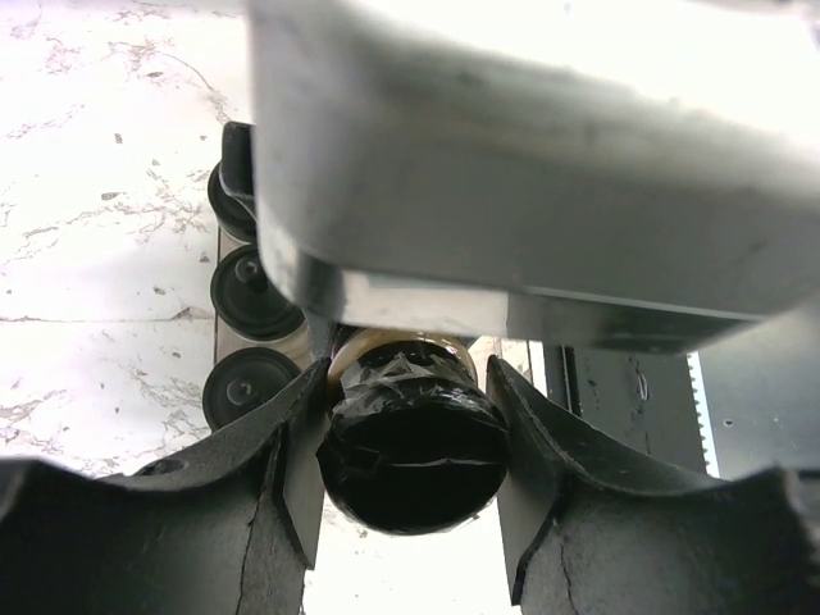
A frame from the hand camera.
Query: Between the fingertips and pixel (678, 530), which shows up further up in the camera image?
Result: The fingertips
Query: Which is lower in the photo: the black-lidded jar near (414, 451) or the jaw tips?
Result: The black-lidded jar near (414, 451)
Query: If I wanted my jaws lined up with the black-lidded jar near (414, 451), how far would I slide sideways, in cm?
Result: Right 0.1 centimeters
